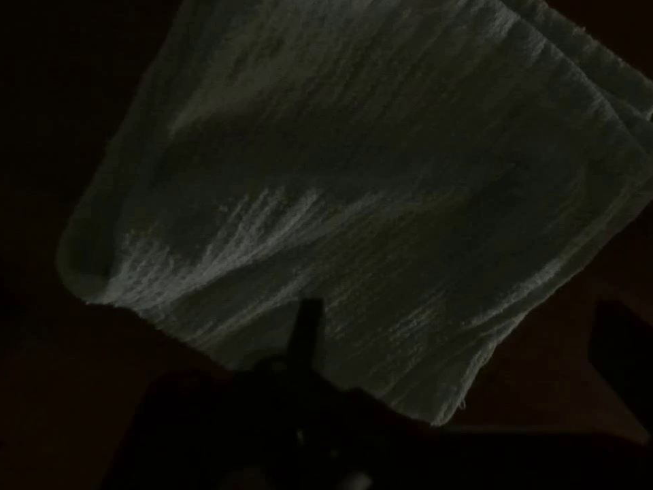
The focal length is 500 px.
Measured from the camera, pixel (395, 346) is 25 centimetres away.
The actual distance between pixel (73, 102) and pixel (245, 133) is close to 7 centimetres.
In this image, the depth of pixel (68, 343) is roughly 26 centimetres.
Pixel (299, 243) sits 22 centimetres from the camera.
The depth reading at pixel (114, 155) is 21 centimetres.
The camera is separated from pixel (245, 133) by 21 centimetres.
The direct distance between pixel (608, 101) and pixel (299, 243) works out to 14 centimetres.
